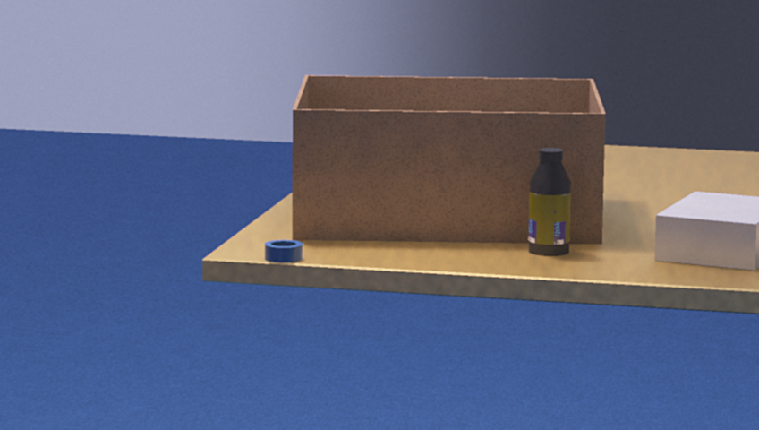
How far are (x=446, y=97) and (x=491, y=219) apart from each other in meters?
0.321

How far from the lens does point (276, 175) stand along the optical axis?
7663mm

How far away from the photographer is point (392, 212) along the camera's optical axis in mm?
3412

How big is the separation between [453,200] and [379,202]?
0.095m

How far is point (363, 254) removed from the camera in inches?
131.42

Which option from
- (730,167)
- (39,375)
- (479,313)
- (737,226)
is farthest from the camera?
(479,313)

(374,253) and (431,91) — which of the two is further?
(431,91)

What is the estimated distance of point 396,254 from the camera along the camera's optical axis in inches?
131.49

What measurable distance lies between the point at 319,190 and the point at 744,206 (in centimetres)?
54.2

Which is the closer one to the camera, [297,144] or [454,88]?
[297,144]

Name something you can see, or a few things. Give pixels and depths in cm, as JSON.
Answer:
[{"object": "bottle", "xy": [550, 205], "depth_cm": 332.7}]

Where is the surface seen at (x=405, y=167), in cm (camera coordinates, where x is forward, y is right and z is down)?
(340.0, 3.4, -6.1)

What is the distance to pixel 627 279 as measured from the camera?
3.212 m

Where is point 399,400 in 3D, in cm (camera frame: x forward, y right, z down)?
(528.5, 4.0, 37.1)

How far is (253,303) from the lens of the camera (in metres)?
6.096

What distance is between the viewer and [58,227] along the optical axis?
22.688ft

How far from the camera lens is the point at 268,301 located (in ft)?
20.063

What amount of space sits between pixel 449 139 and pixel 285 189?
4.075 meters
